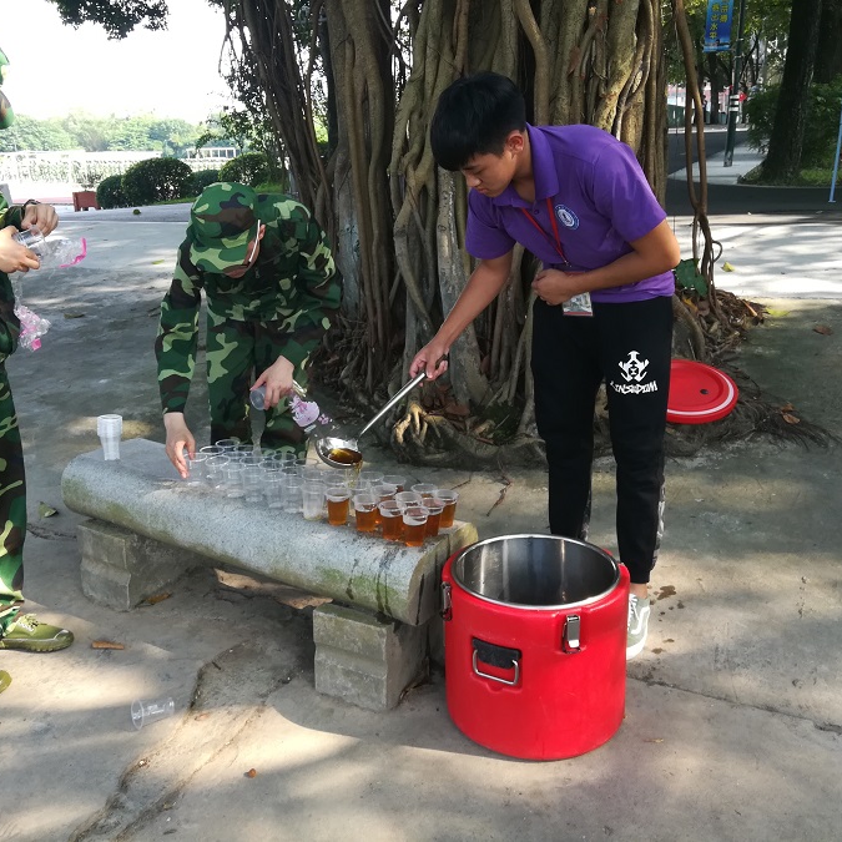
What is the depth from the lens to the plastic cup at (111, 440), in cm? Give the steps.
Opposite edges: (109, 414), (109, 460)
Actual span across the line of sight ≈ 15.0 cm
Span in the image = 460 − 414 = 46 px
Focal length ≈ 840 px
Distance = focal length × actual span / span in the image = 840 × 15.0 / 46 = 273.9 cm
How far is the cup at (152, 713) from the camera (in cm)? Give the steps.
Opposite edges: (131, 719), (174, 701)
Actual span across the line of sight ≈ 11.4 cm
Span in the image = √((174 − 131)² + (719 − 701)²) = 47 px
Distance = focal length × actual span / span in the image = 840 × 11.4 / 47 = 203.7 cm
